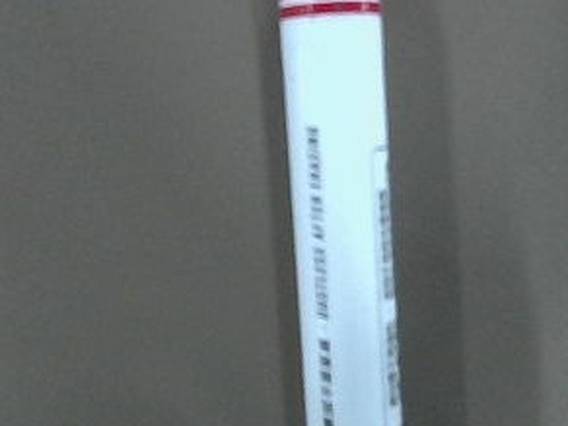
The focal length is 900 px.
I'd like the distance from the camera to the spot at pixel (187, 207).
a. 8.3 centimetres
b. 4.7 centimetres
c. 2.6 centimetres
d. 15.0 centimetres
Answer: d
So how far is the spot at pixel (263, 362) from the spot at pixel (203, 174)?
a. 4.7 centimetres
b. 3.3 centimetres
Answer: b
The spot at pixel (306, 325) — depth?
a. 14.1 centimetres
b. 28.1 centimetres
Answer: a
How far is the spot at pixel (483, 205) to the spot at pixel (347, 203)?
a. 5.2 centimetres
b. 1.3 centimetres
c. 2.6 centimetres
d. 10.5 centimetres
Answer: c
Estimate the distance from the camera to the spot at pixel (483, 205).
a. 14.6 centimetres
b. 23.6 centimetres
Answer: a
From this vantage point, how far off is the spot at pixel (347, 203)?
a. 28.9 centimetres
b. 13.4 centimetres
Answer: b
Tell me the distance from the viewpoint to the spot at pixel (263, 362).
a. 31.2 centimetres
b. 15.3 centimetres
Answer: b
Find the distance between the spot at pixel (203, 174) and the camera.
a. 28.6 centimetres
b. 14.9 centimetres
Answer: b
